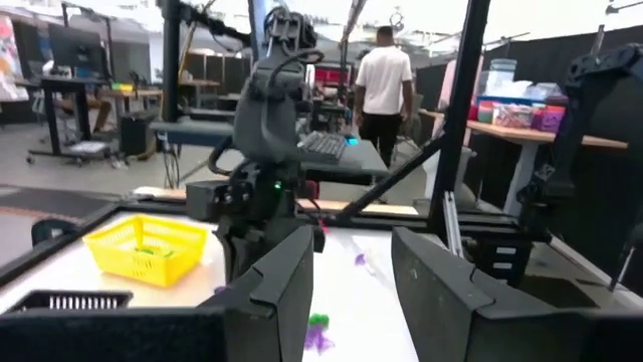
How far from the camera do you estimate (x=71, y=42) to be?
352.5 centimetres

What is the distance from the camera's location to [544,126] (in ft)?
6.921

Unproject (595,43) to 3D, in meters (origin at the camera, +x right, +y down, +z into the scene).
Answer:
(1.989, -1.029, 2.366)

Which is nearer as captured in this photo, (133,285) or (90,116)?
(133,285)

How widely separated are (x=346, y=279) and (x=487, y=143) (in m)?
3.386

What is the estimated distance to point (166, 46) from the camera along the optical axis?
1021 mm

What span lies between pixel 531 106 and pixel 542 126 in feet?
0.560

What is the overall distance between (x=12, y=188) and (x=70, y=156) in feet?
3.161

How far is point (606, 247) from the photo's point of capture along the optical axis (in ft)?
7.428

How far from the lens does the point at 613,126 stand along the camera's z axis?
220.2 cm

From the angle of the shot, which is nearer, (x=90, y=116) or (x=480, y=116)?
(x=480, y=116)

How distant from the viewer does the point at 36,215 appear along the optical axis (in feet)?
8.155

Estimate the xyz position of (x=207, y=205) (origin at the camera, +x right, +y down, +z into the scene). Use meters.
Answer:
(-0.116, 0.021, 0.322)

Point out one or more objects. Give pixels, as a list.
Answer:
- person (385, 85)

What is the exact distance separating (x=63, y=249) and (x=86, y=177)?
3496 millimetres

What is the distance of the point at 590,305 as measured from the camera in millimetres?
1970

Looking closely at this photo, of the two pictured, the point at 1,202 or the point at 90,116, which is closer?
the point at 1,202

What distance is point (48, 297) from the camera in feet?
1.208
